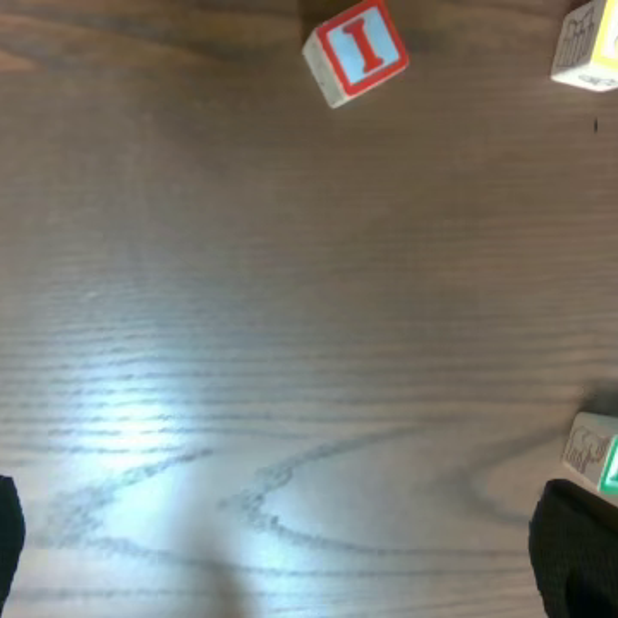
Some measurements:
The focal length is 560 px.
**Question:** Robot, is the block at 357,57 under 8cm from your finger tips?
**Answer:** Nope.

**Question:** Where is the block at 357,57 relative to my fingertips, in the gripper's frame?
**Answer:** Right 3.4cm, then up 6.5cm, then forward 17.0cm.

